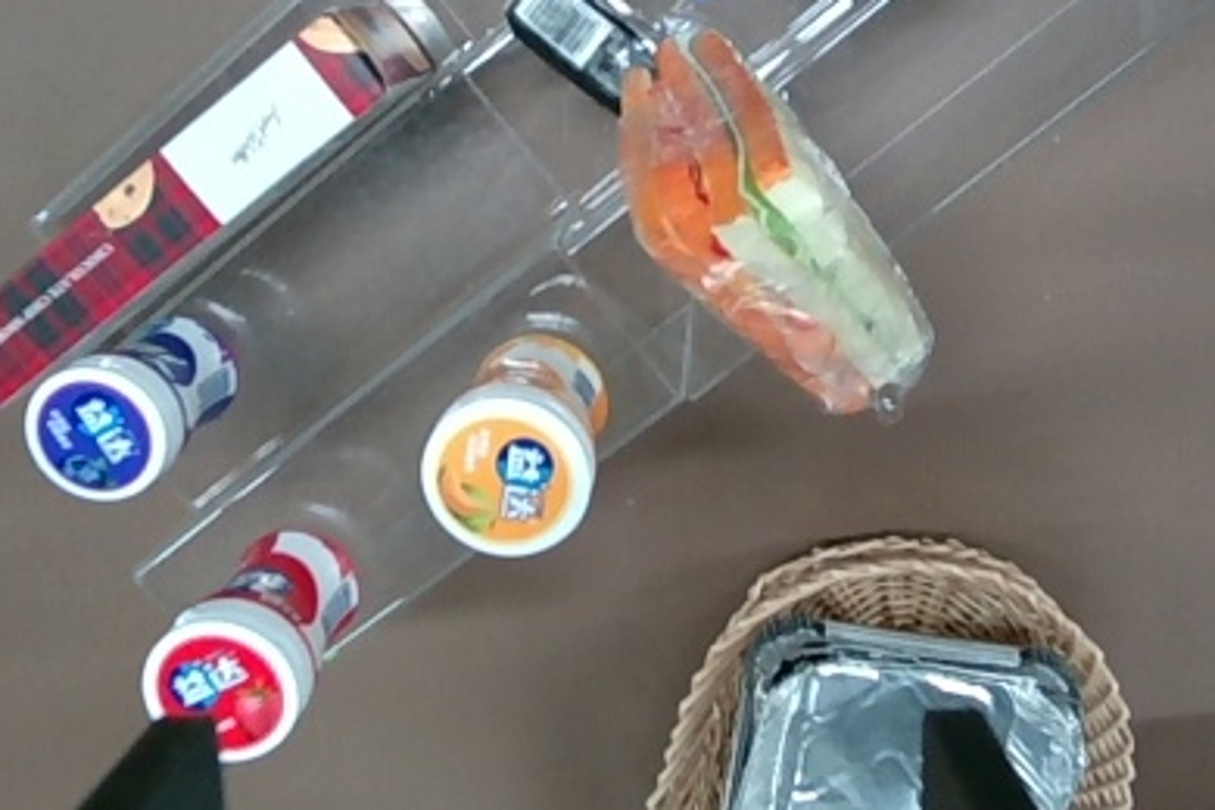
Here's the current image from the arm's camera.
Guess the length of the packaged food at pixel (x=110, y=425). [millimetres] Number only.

90

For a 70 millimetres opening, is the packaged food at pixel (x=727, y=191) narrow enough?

Yes

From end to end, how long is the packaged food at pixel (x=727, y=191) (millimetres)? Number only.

152

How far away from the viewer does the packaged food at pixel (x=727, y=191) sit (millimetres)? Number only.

340

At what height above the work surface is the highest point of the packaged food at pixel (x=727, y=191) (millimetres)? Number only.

255

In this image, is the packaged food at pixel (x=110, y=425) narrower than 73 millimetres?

Yes

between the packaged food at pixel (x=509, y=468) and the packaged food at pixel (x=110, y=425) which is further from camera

packaged food at pixel (x=110, y=425)

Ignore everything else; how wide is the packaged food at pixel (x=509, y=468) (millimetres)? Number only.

53

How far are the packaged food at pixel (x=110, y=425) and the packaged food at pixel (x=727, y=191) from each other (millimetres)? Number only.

265

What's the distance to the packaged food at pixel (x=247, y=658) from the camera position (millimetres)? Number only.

406

